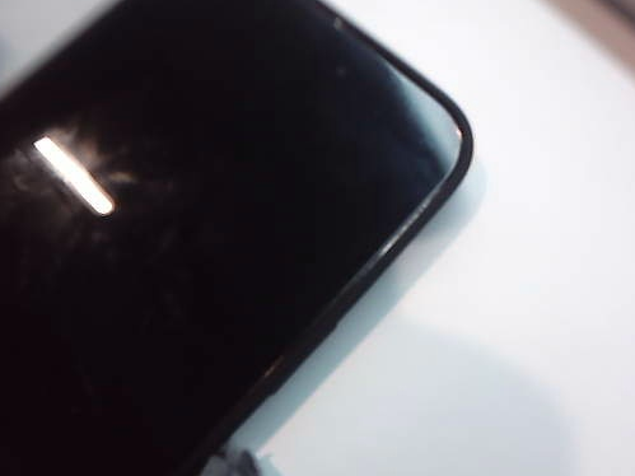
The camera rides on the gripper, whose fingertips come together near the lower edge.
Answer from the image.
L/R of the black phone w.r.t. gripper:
Left
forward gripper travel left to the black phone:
1.3 inches
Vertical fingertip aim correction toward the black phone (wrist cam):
Up
